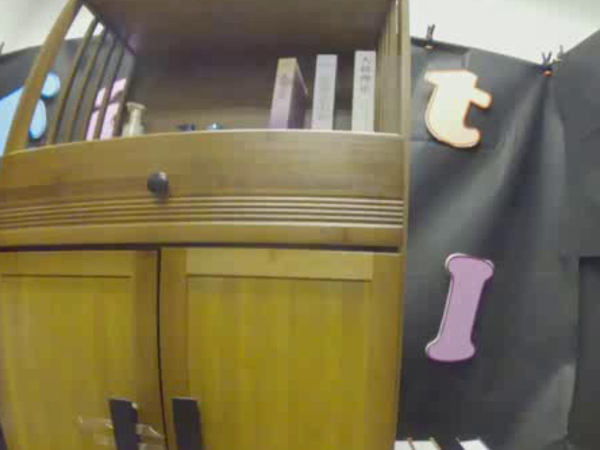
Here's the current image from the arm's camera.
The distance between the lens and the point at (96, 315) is 0.489 meters.
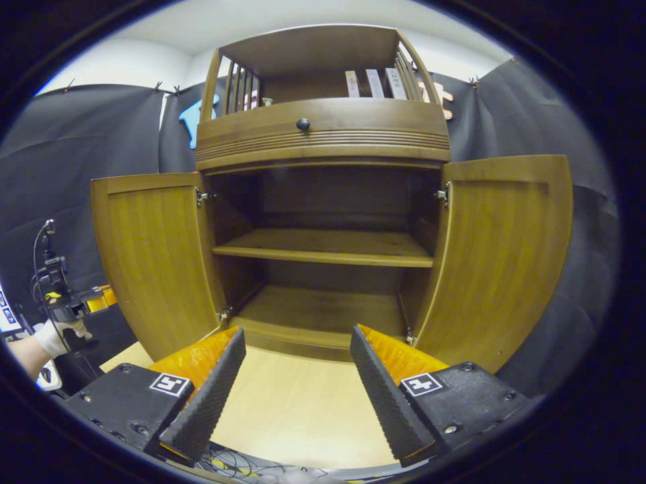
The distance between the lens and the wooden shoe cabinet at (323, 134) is 0.381 meters.
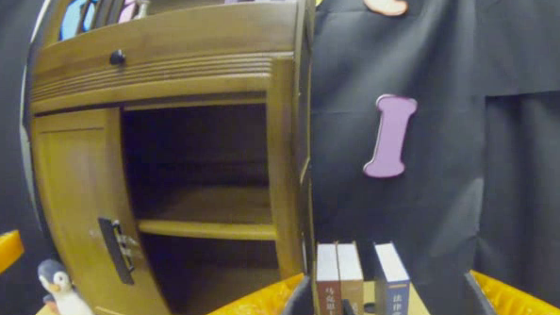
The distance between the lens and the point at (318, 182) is 1.051 meters.
